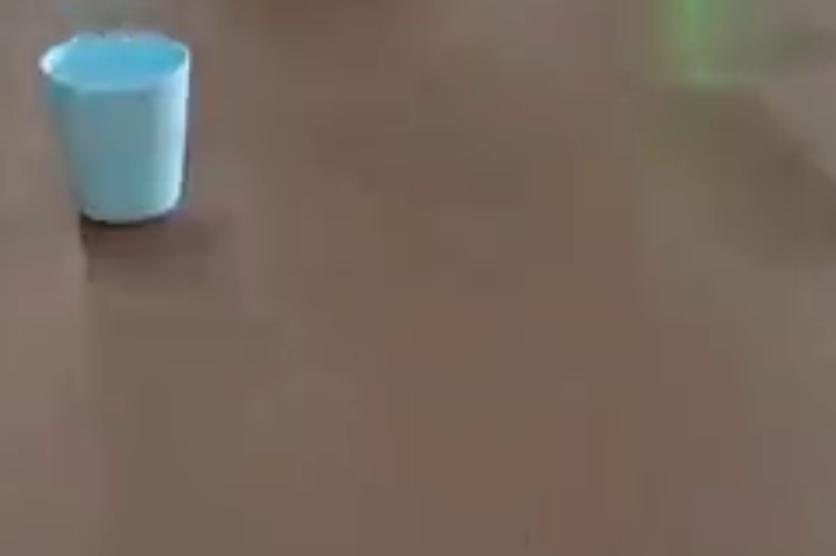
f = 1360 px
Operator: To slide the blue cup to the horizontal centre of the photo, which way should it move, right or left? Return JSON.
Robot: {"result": "right"}
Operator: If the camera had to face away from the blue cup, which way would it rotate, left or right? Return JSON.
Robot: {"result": "right"}
